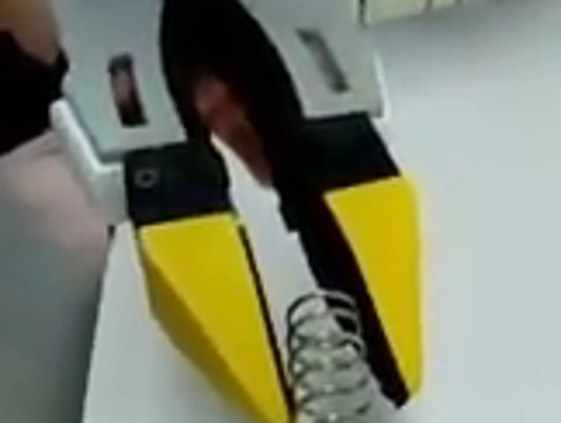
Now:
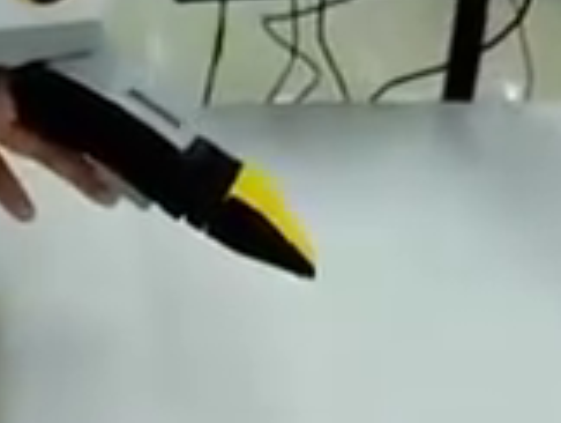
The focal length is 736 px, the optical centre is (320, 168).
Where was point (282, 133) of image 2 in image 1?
[446, 30]
